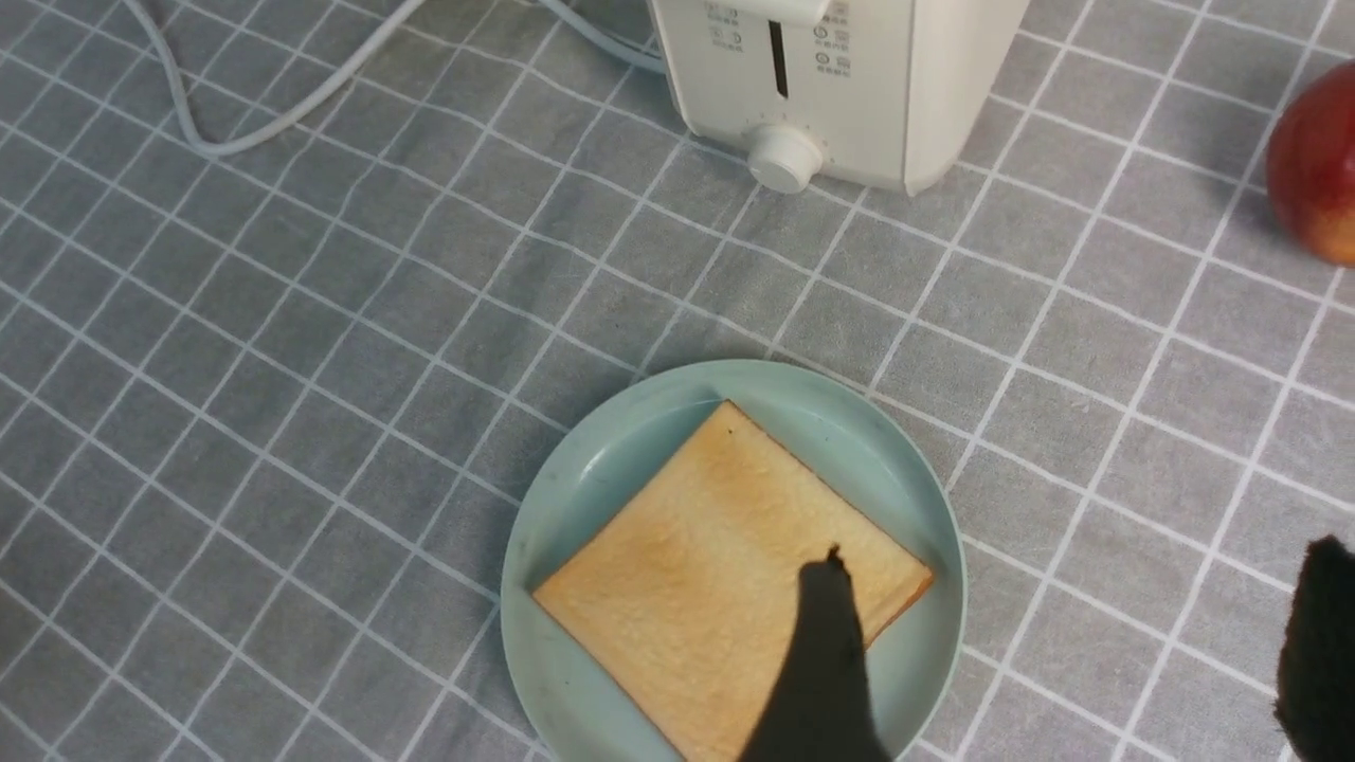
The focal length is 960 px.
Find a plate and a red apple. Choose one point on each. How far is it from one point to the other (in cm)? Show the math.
Plate: at (816, 416), depth ≈ 41.4 cm
Red apple: at (1310, 151), depth ≈ 36.2 cm
Gap in the image plane ≈ 20.5 cm
Depth gap = 41.4 - 36.2 = 5.2 cm
Distance = √(gap in the image plane² + depth gap²) = √(20.5² + 5.2²) = 21.1 cm
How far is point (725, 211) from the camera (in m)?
0.470
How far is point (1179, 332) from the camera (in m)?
0.406
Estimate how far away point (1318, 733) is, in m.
0.102
